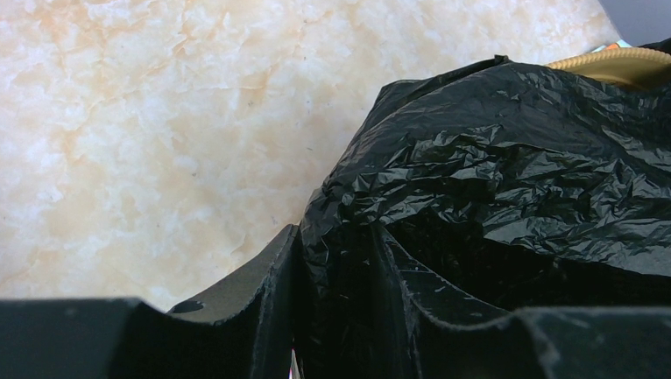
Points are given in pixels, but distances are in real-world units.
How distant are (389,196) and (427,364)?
0.244 feet

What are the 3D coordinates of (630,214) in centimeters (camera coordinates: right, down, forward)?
(12.4, 1.1, 15.8)

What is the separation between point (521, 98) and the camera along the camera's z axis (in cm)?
14.8

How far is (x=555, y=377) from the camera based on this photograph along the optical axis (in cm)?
3.0

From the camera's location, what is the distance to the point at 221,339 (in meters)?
0.052

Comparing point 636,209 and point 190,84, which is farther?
point 190,84

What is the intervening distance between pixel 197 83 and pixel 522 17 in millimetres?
460

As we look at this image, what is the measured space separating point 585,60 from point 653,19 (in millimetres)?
606

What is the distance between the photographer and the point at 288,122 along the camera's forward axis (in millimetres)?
437

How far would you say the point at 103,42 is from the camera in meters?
0.398

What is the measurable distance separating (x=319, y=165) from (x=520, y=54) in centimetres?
33.8

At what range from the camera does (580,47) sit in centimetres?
56.0

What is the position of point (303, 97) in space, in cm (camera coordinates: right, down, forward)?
(-3.8, -10.8, 44.5)

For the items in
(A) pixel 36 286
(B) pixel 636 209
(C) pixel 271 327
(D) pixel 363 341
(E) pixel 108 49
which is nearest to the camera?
(C) pixel 271 327

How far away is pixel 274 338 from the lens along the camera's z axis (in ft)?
0.294

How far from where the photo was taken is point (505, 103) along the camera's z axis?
0.146 m

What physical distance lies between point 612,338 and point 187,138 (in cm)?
42.3

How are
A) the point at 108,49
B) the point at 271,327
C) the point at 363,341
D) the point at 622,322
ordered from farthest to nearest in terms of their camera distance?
the point at 108,49 → the point at 363,341 → the point at 271,327 → the point at 622,322

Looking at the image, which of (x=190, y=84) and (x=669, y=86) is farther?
(x=190, y=84)

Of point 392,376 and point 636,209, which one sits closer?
point 392,376

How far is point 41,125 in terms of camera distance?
37.4cm

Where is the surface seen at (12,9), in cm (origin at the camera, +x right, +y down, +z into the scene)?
(-33.0, -18.5, 38.1)

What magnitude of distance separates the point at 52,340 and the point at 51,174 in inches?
16.79
